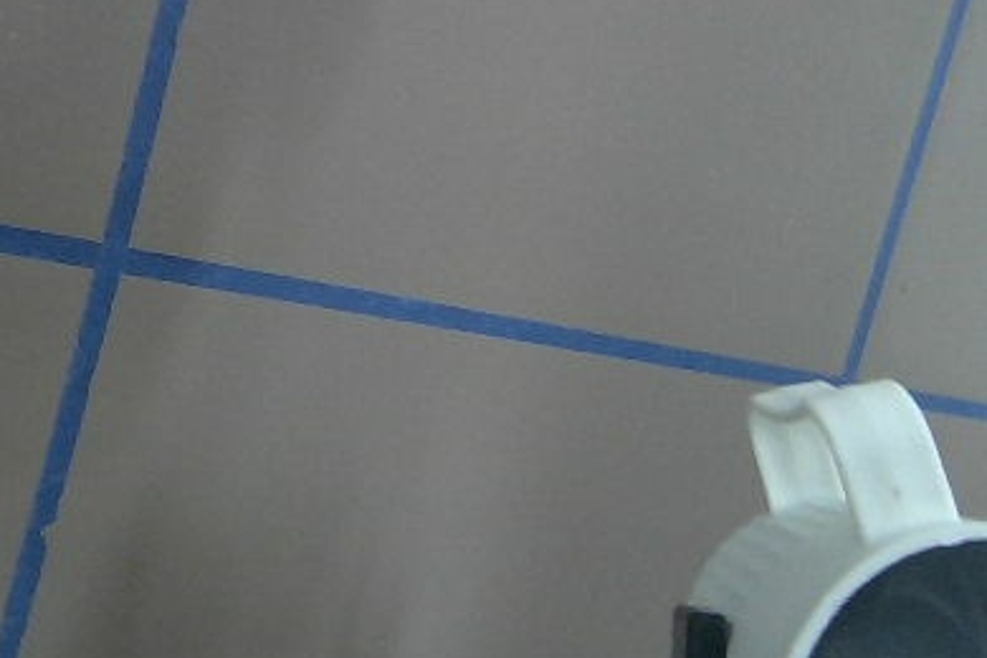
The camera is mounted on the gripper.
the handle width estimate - 3.7cm
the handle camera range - 24.3cm
